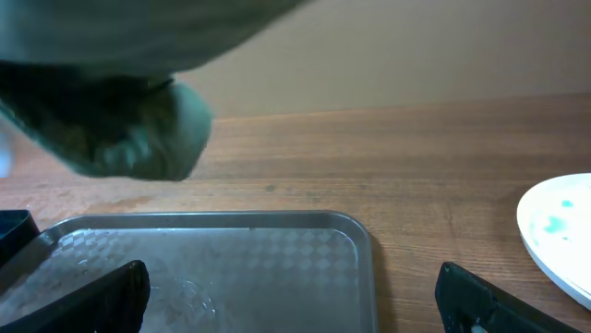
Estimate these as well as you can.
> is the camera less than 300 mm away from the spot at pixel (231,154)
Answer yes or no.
no
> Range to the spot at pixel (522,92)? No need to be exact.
525 mm
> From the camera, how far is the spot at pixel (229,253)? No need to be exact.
316 mm
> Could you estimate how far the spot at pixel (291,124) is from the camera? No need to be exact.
576 mm
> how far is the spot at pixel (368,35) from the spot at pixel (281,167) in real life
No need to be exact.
281 mm
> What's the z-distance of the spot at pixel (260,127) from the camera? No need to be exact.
585 mm
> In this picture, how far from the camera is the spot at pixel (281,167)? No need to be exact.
449 mm
